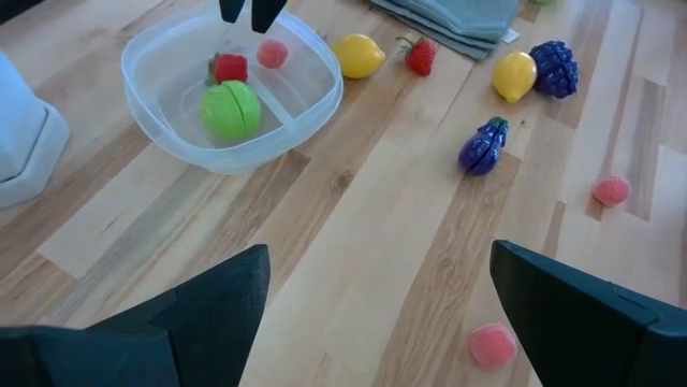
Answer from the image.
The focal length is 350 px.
<question>Teleop here — fingers closer to the purple toy eggplant or the yellow toy lemon near (513, 80)?</question>
<answer>purple toy eggplant</answer>
<question>Teleop here — fingers closer to the round green cabbage-like toy or the red strawberry near (421, 53)?</question>
<answer>round green cabbage-like toy</answer>
